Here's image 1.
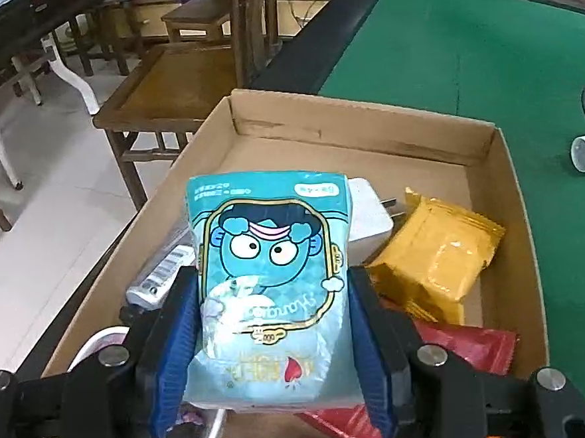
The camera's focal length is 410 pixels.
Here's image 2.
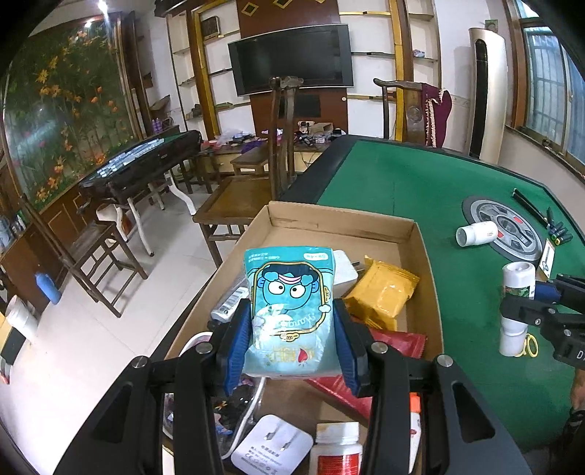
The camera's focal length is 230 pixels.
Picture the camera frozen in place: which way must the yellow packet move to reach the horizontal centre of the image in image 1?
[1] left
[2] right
[1]
